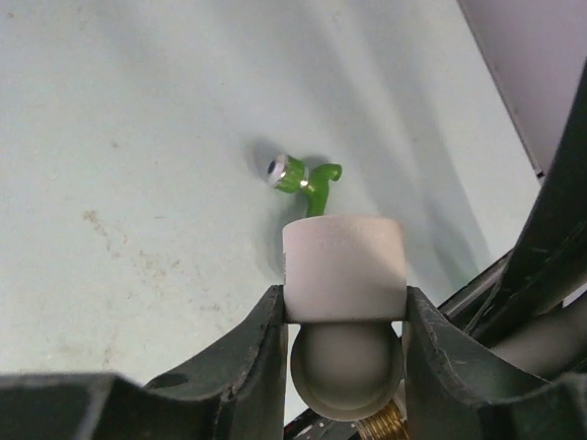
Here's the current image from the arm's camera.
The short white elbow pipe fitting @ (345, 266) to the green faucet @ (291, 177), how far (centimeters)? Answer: Looks like 35.2 centimeters.
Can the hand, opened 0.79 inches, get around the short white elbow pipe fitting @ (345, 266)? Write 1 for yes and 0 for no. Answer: 0
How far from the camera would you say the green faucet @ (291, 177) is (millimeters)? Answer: Its depth is about 456 millimeters.
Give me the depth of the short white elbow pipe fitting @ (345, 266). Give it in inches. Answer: 4.7 inches, roughly.
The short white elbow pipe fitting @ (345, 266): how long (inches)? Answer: It's about 2.3 inches long.
